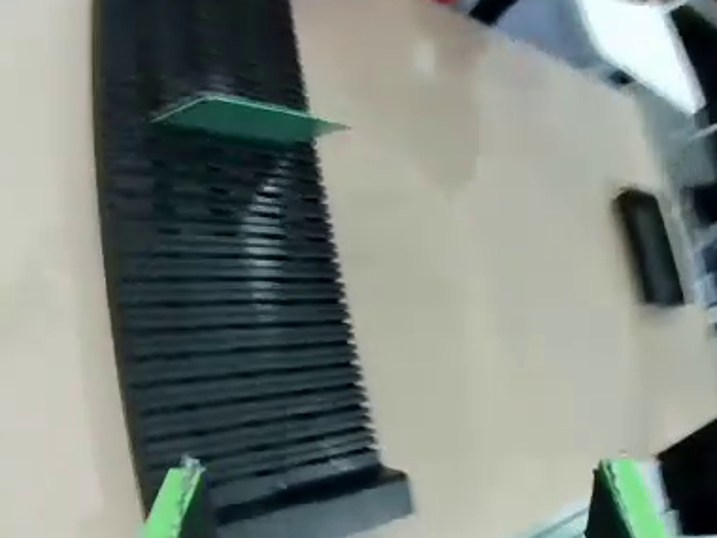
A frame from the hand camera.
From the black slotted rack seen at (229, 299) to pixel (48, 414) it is 140 mm.
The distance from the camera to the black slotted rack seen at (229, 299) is 435 mm.
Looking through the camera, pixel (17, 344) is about 345 mm away.
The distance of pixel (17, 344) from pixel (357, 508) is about 232 mm.
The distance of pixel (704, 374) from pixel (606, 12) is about 781 mm.
